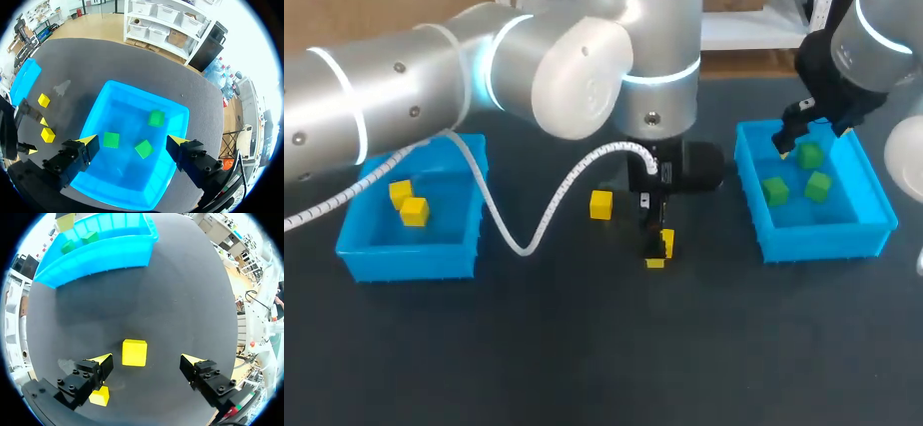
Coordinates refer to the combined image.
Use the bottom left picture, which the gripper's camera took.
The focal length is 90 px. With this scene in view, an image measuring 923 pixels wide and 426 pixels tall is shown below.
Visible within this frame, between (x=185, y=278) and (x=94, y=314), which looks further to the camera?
(x=185, y=278)

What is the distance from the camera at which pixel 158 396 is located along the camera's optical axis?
13.9cm

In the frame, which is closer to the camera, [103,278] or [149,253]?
[149,253]

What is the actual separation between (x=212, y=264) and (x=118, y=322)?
272mm

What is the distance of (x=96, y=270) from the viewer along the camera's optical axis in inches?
5.14

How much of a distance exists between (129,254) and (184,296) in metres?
0.12

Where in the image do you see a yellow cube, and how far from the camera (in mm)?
(134, 353), 109 mm

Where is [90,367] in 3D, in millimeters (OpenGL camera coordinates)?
(-46, -38, -61)

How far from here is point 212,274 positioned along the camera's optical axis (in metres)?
0.17

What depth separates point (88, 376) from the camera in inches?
2.13

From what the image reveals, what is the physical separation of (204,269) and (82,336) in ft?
0.94

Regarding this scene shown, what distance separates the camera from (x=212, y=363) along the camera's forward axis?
64 millimetres

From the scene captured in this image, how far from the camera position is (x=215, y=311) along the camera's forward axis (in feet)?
0.53

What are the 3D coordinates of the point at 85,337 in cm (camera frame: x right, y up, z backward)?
(-10.3, -2.7, -13.2)

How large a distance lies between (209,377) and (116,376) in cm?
13.9

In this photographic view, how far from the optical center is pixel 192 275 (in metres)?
0.16

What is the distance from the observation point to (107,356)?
0.10m

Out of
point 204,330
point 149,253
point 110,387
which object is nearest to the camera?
point 149,253
